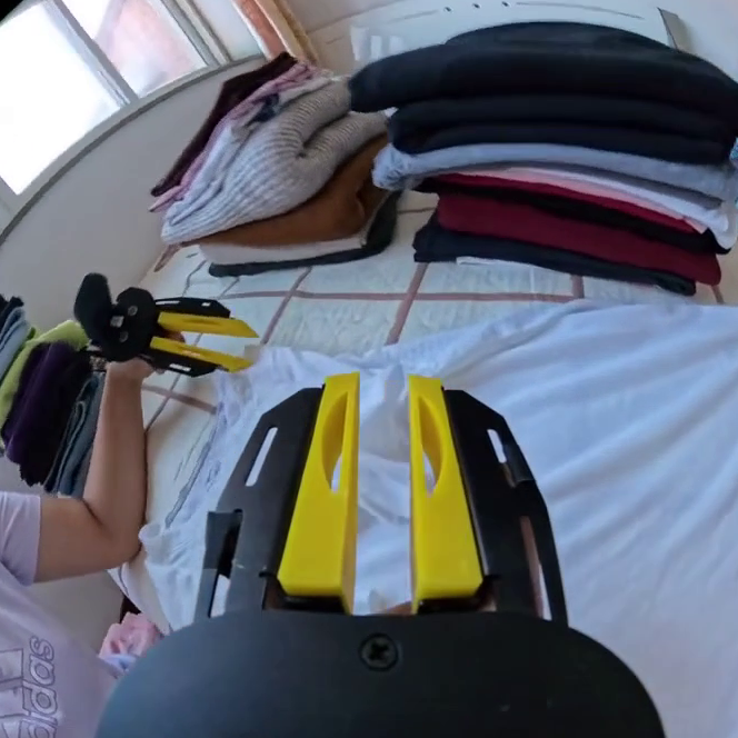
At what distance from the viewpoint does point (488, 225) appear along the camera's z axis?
1.018 ft

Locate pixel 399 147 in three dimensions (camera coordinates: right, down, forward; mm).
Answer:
(25, -214, 264)

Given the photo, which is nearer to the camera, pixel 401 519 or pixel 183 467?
pixel 401 519

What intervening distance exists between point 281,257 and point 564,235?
0.387m

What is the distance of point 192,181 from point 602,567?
644 millimetres

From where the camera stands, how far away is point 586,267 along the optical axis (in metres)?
0.273

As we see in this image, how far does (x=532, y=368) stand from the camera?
0.830 ft

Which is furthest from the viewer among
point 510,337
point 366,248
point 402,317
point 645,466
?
point 366,248

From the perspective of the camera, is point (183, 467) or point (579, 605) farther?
point (183, 467)

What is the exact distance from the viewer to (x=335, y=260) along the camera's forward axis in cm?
44.7

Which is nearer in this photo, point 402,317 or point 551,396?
point 551,396

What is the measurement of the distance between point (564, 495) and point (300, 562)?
20.8 centimetres

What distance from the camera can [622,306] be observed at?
25.2 centimetres

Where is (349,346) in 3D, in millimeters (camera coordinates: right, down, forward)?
(-22, -25, 348)

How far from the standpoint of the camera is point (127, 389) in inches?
15.18

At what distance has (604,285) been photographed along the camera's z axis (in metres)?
0.274

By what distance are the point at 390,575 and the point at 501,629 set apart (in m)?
0.195

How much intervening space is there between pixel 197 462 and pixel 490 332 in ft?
1.199

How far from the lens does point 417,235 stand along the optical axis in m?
0.378

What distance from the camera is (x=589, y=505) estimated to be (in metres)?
0.175

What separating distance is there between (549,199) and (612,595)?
336 millimetres

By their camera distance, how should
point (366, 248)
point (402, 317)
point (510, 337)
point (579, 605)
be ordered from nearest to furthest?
point (579, 605)
point (510, 337)
point (402, 317)
point (366, 248)

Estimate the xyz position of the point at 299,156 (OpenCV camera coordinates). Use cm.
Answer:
(-8.8, -26.7, 34.4)
